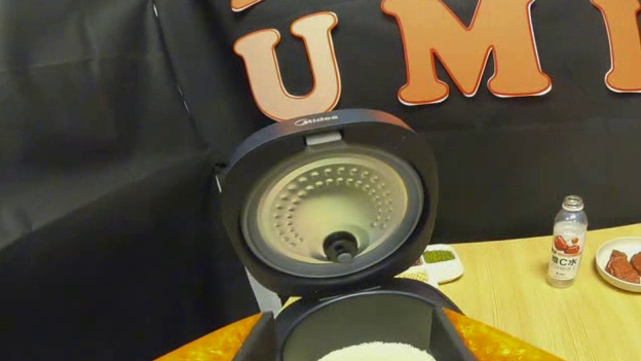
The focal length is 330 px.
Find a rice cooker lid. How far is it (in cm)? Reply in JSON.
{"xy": [327, 182], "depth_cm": 32.4}
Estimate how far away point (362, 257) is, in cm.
38.9
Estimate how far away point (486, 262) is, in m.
0.651
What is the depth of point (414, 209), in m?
0.358
